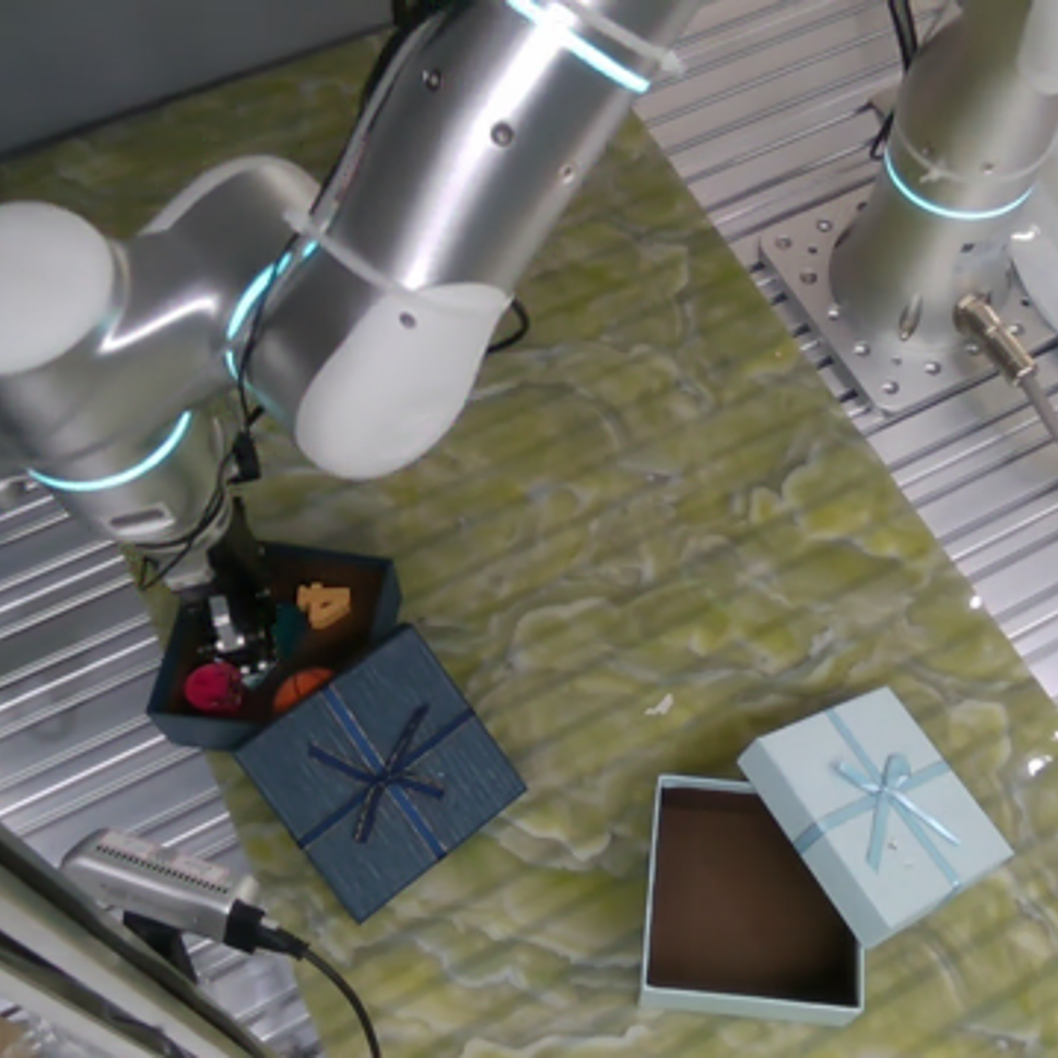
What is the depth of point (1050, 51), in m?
0.917
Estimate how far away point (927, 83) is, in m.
1.007
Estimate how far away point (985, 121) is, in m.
0.991
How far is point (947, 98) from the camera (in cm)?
99.4
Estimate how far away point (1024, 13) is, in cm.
89.2
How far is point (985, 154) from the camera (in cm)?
101.8
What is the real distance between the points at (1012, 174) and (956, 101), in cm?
8.7
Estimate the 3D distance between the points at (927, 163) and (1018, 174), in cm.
7.1
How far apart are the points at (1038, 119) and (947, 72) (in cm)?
7.7
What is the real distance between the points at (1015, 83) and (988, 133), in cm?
5.1
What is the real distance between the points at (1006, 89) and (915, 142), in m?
0.097
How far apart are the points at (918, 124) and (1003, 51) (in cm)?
10.8
